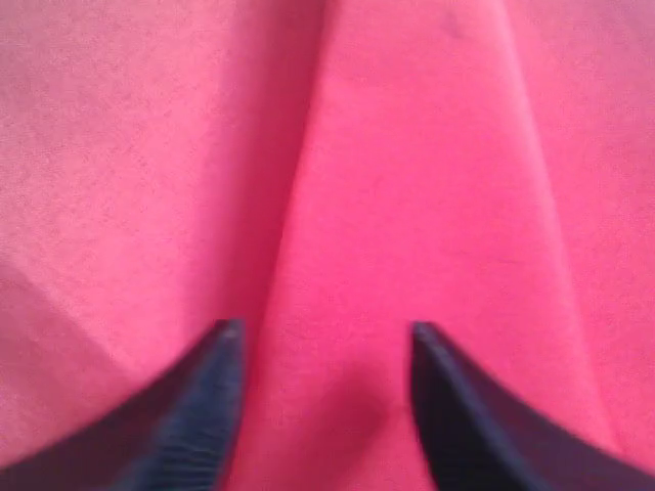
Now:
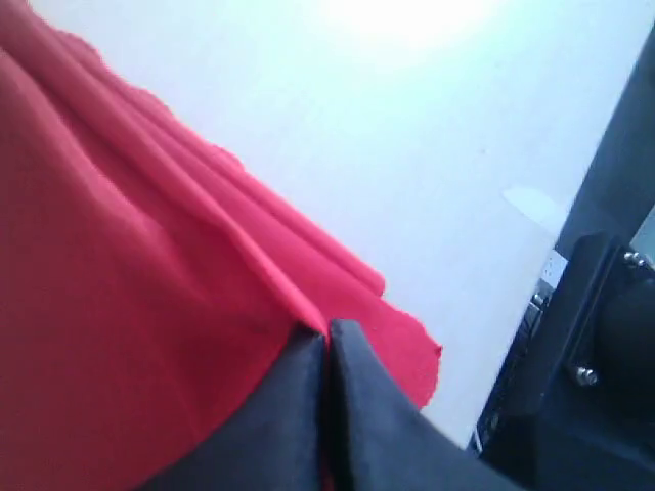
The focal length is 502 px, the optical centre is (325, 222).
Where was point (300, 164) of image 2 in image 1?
out of view
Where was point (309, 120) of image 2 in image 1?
out of view
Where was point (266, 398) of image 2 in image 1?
on the gripper
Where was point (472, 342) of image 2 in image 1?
out of view
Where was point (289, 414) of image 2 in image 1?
on the gripper
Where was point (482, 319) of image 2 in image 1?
out of view
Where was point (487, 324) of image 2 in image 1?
out of view
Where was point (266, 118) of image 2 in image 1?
out of view
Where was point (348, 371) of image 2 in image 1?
on the gripper
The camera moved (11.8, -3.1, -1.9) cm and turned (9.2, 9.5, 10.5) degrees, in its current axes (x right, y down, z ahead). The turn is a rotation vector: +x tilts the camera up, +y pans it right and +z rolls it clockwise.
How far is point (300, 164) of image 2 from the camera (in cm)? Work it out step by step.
In image 1: out of view, so can't triangulate
Estimated depth ≈ 23.5 cm
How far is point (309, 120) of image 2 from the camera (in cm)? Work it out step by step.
In image 1: out of view, so can't triangulate
Estimated depth ≈ 24.1 cm
